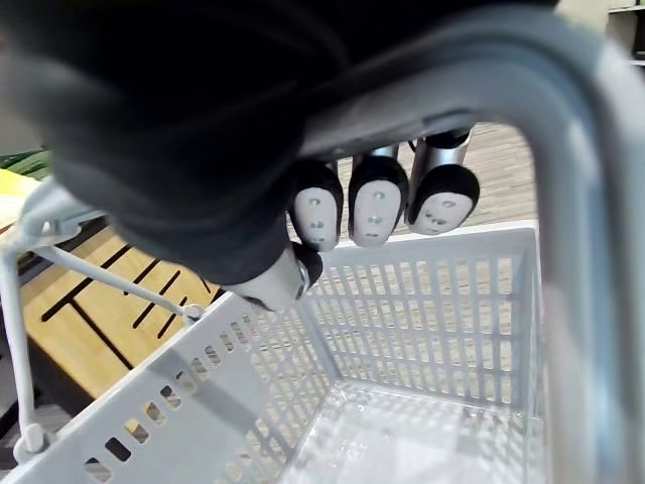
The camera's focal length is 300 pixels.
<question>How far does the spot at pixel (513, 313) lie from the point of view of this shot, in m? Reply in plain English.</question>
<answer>The camera sees the spot at pixel (513, 313) at a depth of 0.243 m.</answer>
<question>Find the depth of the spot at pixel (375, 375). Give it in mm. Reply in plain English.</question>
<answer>The range from the camera to the spot at pixel (375, 375) is 359 mm.</answer>
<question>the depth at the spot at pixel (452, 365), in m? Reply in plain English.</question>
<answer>Measured from the camera, the spot at pixel (452, 365) is 0.300 m away.</answer>
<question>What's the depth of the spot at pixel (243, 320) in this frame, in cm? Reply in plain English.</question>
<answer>Looking through the camera, the spot at pixel (243, 320) is about 27.9 cm away.</answer>
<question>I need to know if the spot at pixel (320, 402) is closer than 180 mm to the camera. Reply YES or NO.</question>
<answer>NO</answer>
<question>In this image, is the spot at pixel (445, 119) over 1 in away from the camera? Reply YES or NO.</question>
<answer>YES</answer>
